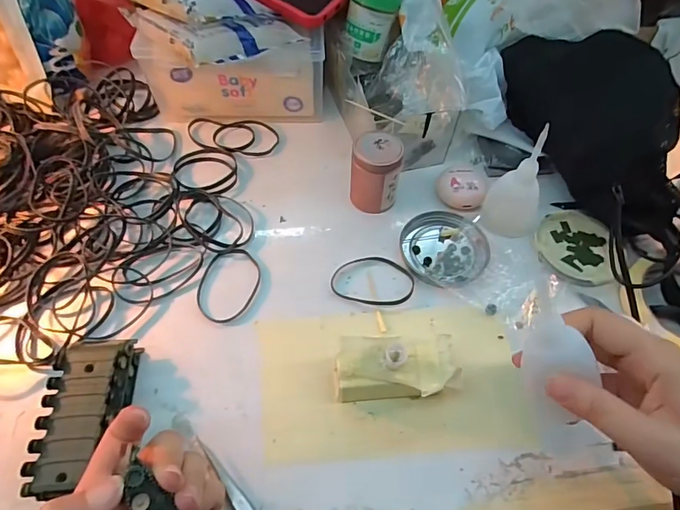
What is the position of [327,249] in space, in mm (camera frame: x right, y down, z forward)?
(-11, -5, 400)

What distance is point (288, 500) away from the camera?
0.288 metres

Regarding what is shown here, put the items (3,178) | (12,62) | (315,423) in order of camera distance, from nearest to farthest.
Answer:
(315,423) → (3,178) → (12,62)

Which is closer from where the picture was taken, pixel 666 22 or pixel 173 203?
pixel 173 203

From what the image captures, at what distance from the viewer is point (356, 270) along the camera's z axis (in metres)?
0.387

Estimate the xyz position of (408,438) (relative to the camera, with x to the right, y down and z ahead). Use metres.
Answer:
(0.048, 0.128, 0.307)

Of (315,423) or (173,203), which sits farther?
(173,203)

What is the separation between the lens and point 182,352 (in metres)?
0.347

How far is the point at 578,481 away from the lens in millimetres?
290

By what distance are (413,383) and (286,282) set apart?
14.1 centimetres

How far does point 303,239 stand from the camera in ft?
1.331

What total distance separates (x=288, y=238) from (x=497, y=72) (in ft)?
0.900

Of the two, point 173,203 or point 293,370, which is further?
point 173,203

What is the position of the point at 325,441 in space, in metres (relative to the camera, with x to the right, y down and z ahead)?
(-0.009, 0.129, 0.308)

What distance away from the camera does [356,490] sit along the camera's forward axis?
29.0cm

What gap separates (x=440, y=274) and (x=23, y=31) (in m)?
0.437

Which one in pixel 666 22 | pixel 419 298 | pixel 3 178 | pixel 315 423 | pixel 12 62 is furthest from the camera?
pixel 666 22

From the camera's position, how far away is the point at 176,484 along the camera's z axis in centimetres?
22.4

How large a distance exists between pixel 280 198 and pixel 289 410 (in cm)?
20.3

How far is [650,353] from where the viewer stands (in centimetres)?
22.5

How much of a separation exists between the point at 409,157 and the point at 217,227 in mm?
199

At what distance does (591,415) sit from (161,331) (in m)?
0.302

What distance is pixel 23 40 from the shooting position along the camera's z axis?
0.430 metres
